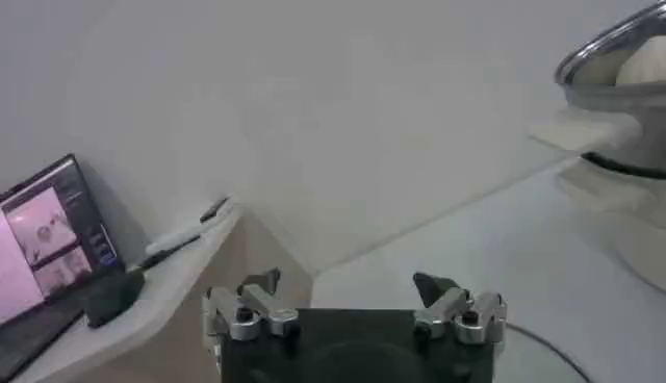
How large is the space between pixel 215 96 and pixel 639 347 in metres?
0.659

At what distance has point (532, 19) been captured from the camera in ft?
1.801

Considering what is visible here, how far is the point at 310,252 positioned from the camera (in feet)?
2.356

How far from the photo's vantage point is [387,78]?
596 mm

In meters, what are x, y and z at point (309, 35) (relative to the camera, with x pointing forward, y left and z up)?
(0.580, 0.036, 0.265)

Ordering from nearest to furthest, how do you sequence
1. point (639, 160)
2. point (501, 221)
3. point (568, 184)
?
point (639, 160) < point (568, 184) < point (501, 221)

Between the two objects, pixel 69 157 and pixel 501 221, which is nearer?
pixel 501 221

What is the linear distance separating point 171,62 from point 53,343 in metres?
0.472

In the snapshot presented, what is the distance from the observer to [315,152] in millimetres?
648

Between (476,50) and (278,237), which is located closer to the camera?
(476,50)

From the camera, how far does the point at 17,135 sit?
2.203 feet

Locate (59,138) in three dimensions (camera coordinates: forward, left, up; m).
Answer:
(0.669, 0.532, 0.104)

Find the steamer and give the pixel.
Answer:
(613, 77)

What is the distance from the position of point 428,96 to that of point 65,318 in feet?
2.282

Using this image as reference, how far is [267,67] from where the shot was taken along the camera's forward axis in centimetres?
60.2

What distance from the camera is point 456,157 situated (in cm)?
63.4

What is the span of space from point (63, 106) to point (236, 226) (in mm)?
395

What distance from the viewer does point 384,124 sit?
24.50 inches
